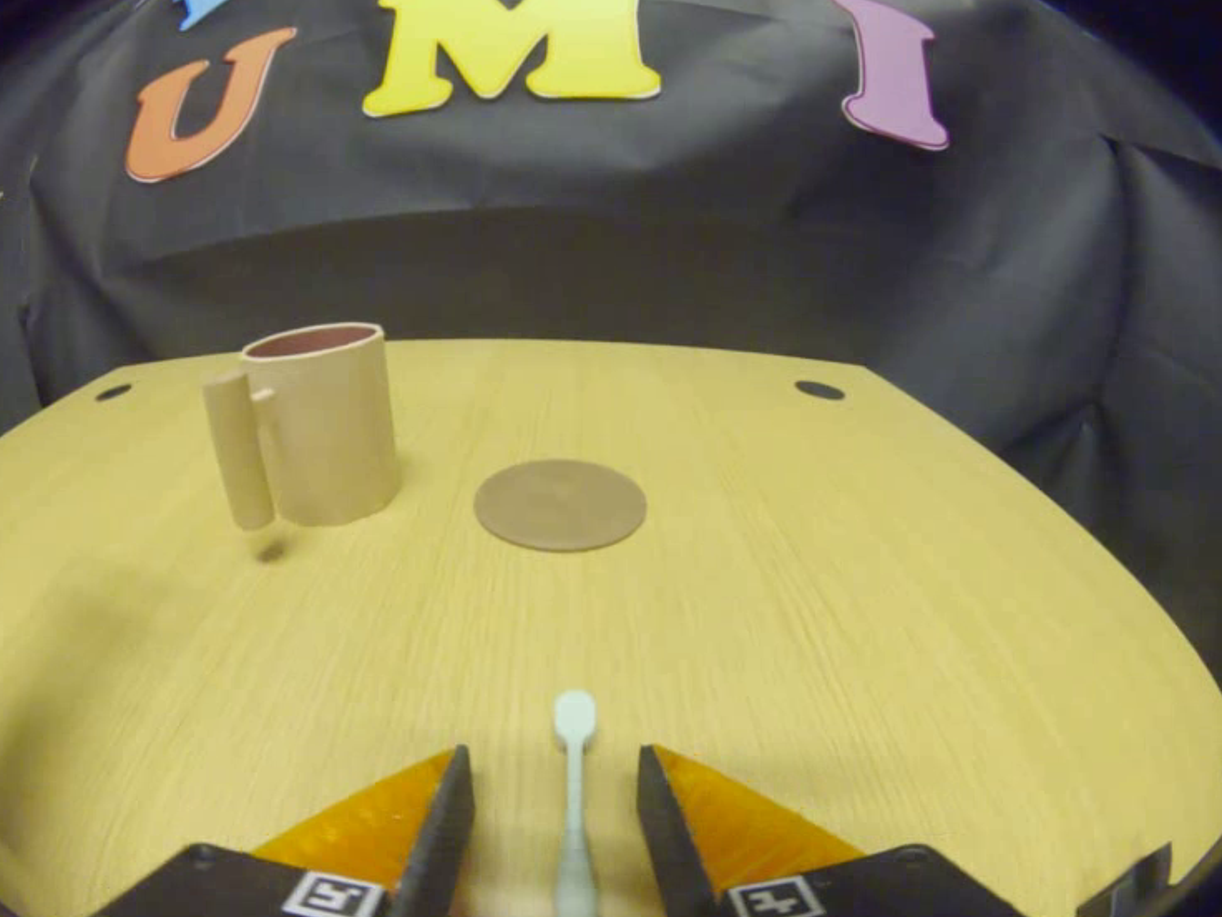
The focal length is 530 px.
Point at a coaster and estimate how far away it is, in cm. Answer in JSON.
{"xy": [560, 505], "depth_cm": 28.2}
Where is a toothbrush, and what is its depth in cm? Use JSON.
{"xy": [575, 867], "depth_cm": 11.2}
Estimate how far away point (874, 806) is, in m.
0.126
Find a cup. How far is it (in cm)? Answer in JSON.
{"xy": [314, 421], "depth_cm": 22.9}
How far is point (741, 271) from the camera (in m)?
0.515
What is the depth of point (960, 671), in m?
0.172
